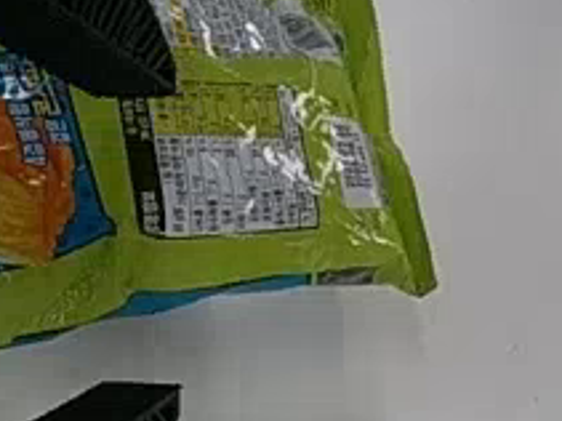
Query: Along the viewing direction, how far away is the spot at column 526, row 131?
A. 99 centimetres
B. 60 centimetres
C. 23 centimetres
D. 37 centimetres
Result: D
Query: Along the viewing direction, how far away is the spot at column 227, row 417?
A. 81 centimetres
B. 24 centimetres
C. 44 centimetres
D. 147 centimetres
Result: B
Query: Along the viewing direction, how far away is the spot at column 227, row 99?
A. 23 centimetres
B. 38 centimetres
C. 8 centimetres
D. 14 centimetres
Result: A
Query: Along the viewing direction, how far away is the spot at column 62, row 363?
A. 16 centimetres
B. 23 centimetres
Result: B
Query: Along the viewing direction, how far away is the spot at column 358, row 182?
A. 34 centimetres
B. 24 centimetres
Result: B
